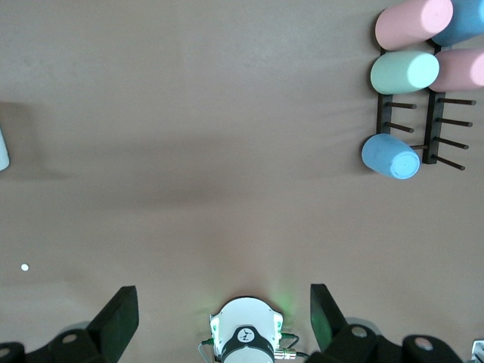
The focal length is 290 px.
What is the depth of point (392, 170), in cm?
54.5
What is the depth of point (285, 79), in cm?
60.5
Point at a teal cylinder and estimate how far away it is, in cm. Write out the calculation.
Location: (398, 72)
Edge pixels: (370, 74), (438, 70)
Apparent span = √((438 - 370)² + (74 - 70)²) = 68 px
Physical span ≈ 13.2 cm
Depth = focal length × physical span / apparent span = 290 × 13.2 / 68 = 56.3 cm
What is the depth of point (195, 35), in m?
0.57
